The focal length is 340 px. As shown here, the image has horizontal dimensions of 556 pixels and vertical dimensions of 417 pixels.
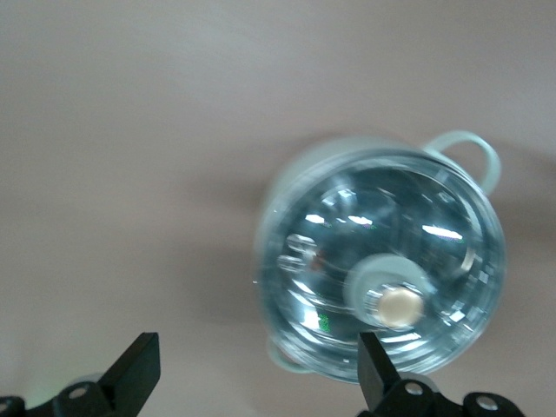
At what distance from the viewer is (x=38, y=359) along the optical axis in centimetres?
51.3

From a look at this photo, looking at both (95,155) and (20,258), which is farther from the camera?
(20,258)

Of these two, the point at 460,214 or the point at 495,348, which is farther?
the point at 495,348

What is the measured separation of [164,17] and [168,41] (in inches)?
0.97

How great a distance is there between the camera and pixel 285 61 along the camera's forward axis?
0.397 meters

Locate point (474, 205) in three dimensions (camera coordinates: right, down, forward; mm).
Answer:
(181, -6, 311)

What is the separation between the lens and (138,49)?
1.285 ft

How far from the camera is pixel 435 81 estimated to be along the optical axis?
405mm

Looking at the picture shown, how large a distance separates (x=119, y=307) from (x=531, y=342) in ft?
2.051

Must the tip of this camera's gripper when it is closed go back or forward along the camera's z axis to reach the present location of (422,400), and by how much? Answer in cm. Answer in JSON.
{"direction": "back", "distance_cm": 6.6}

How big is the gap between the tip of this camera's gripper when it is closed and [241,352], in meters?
0.384

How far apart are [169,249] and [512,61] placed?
493 mm

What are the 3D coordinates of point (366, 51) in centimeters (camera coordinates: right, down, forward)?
(10.1, -18.9, 39.5)

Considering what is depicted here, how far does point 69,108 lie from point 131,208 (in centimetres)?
14.2

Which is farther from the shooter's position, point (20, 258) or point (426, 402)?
point (20, 258)

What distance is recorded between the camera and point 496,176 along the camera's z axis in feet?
1.439

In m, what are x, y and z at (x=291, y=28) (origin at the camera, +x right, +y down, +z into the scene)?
(0.012, -0.213, 0.387)

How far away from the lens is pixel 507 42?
0.393 m

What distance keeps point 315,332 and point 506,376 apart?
39.3 cm

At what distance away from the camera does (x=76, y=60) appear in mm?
394

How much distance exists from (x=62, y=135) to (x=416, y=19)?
44.9 centimetres

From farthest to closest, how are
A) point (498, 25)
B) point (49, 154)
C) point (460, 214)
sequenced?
point (49, 154) → point (498, 25) → point (460, 214)

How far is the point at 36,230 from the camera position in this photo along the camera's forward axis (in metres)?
0.454

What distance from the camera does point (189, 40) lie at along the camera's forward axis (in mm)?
390

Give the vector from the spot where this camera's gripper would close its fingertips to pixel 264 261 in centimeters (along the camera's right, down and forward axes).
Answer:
(-0.6, -1.3, 17.0)

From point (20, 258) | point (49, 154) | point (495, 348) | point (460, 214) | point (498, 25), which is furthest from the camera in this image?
point (495, 348)

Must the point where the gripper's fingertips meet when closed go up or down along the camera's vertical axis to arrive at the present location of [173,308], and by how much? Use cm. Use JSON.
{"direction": "down", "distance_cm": 7.9}
